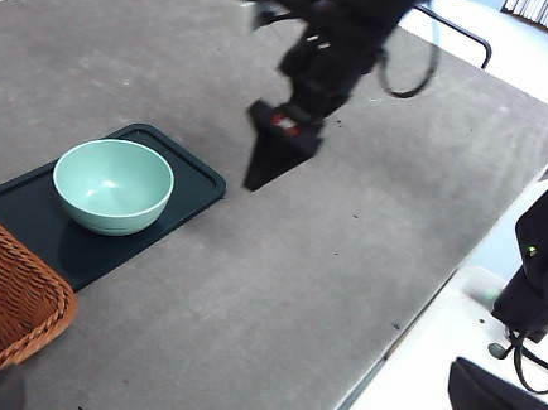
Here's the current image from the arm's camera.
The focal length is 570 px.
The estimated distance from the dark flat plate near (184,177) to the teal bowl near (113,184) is 9 centimetres.
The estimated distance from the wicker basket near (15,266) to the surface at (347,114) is 55 centimetres.
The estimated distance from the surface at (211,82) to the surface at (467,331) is 50 centimetres.
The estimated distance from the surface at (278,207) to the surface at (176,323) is 21 centimetres.
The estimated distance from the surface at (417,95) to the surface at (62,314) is 70 centimetres.
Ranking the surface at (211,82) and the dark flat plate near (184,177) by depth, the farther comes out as the surface at (211,82).
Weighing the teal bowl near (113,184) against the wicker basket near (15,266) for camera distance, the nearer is the wicker basket.
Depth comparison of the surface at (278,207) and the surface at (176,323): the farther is the surface at (278,207).
